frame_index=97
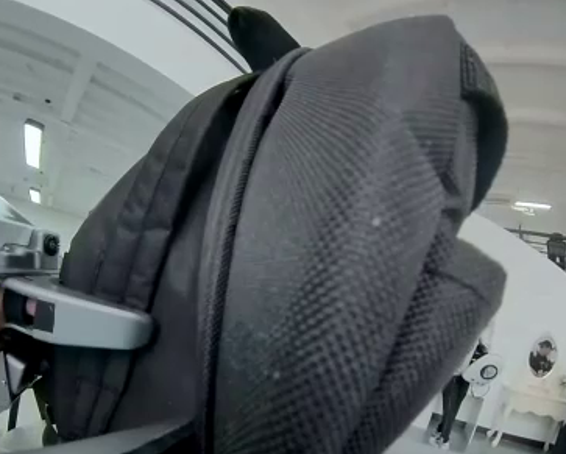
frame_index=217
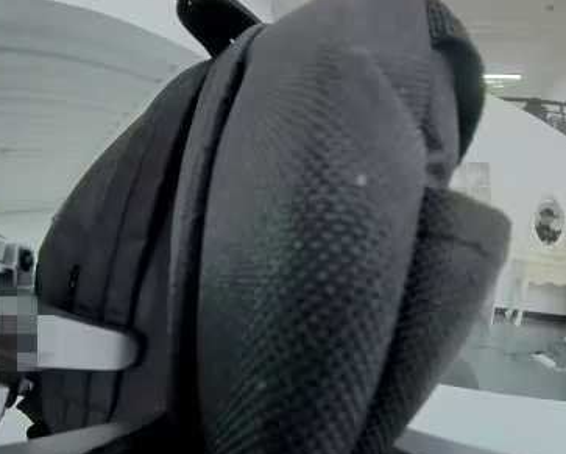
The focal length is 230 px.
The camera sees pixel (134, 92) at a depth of 172.8 centimetres.
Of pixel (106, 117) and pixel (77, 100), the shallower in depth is pixel (77, 100).
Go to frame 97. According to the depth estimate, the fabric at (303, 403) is 5.6 centimetres from the camera.
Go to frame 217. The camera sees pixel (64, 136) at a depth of 178.8 centimetres.
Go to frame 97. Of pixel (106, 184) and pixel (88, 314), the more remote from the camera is pixel (106, 184).
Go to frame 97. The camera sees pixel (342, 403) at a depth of 5.6 centimetres.
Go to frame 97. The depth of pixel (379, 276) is 6.8 centimetres.
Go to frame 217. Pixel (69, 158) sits 209.9 centimetres from the camera.
